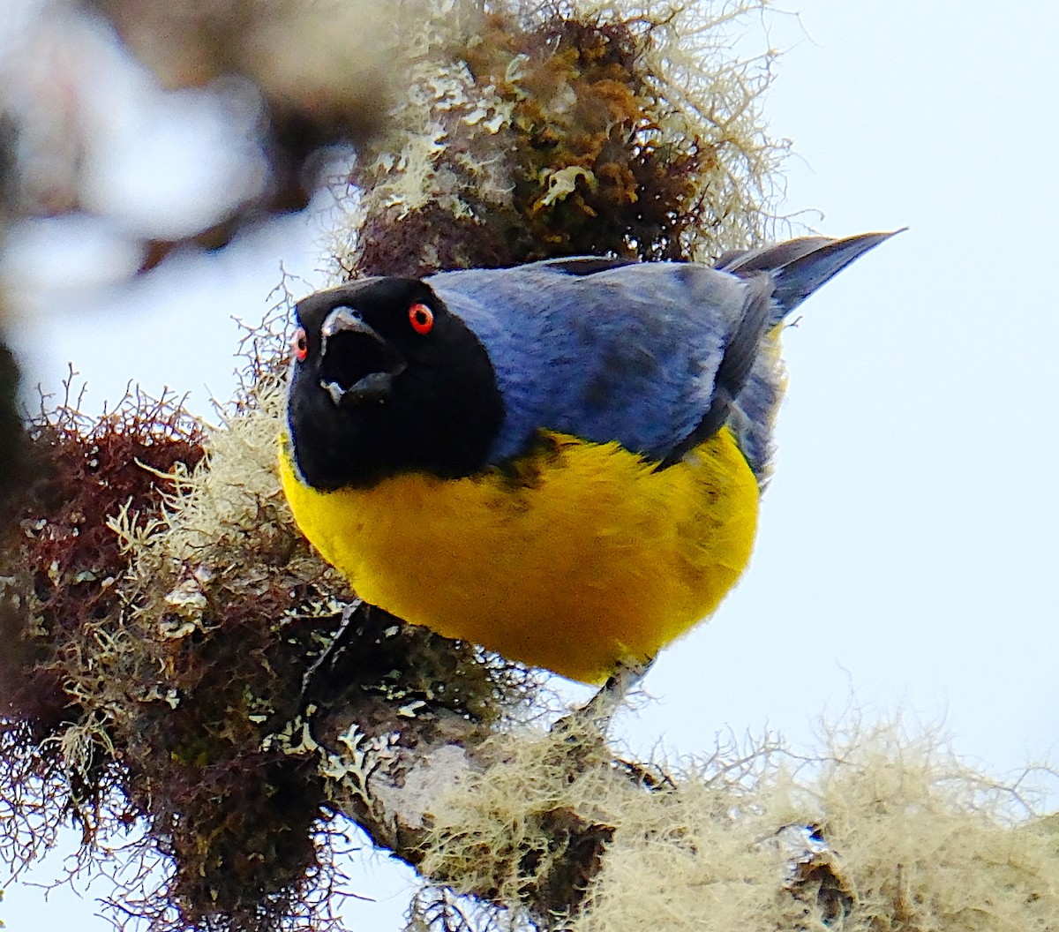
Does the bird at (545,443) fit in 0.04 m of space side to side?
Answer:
no
